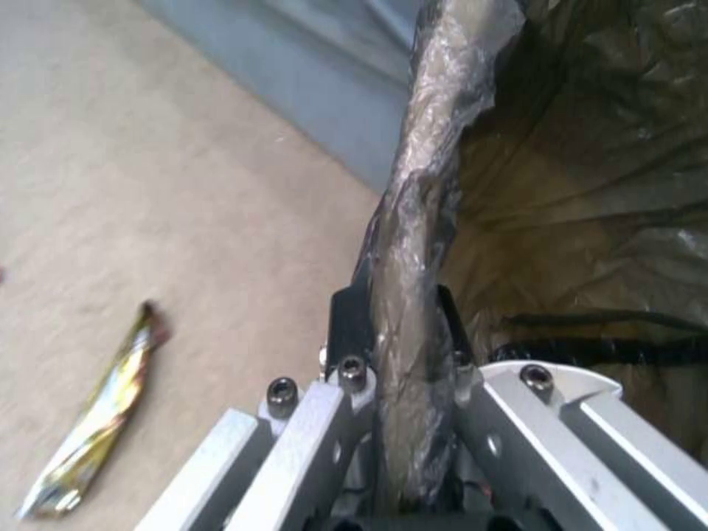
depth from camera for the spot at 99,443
0.364 metres
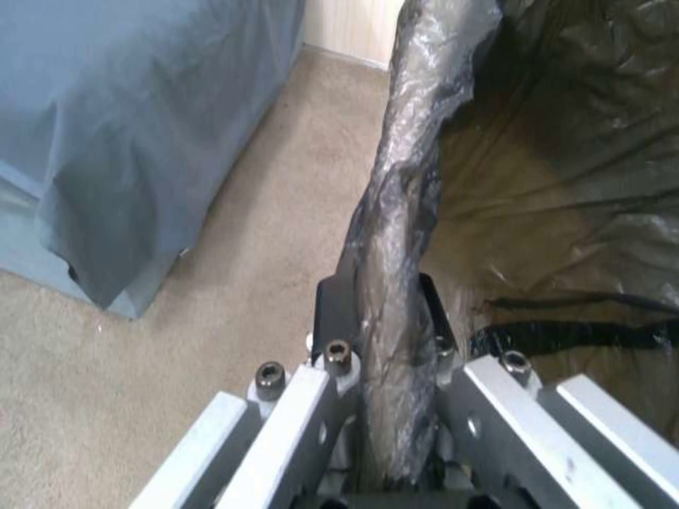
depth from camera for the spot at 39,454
0.400 metres
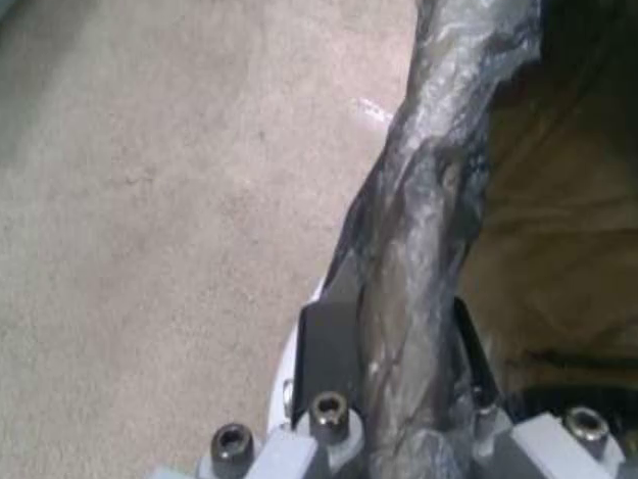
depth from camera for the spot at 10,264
0.441 metres
